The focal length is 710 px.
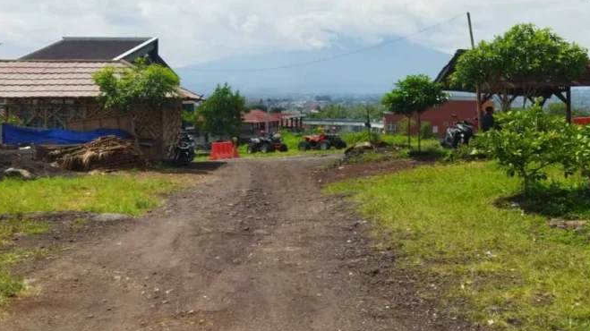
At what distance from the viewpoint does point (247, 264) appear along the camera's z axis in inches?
353

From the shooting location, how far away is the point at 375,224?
11.4m

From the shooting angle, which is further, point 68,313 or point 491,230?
point 491,230

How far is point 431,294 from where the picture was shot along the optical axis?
7.15 meters

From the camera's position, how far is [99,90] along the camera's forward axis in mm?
24570

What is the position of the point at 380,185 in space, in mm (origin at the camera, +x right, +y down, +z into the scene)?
(1968, 455, 16225)

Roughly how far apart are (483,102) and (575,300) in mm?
19079

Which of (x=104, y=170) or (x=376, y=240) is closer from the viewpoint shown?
(x=376, y=240)

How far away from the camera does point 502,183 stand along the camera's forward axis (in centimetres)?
1367

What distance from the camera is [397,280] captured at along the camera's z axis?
25.7ft

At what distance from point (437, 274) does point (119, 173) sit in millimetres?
14973

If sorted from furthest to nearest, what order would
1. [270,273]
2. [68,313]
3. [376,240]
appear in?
[376,240]
[270,273]
[68,313]

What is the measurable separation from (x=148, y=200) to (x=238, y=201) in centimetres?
187

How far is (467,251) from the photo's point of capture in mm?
8781

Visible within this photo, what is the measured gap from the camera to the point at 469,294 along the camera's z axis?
22.9 feet

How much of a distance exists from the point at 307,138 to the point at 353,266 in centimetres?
2990

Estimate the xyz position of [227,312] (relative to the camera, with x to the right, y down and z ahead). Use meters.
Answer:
(-0.63, 1.38, 6.84)

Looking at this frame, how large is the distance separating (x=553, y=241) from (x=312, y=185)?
9.78 m

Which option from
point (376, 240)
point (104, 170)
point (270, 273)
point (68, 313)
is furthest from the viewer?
point (104, 170)

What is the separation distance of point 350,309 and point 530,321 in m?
1.67

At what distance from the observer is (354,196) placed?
1510 centimetres

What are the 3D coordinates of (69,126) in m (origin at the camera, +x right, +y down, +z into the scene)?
(-7.77, -1.36, 24.85)
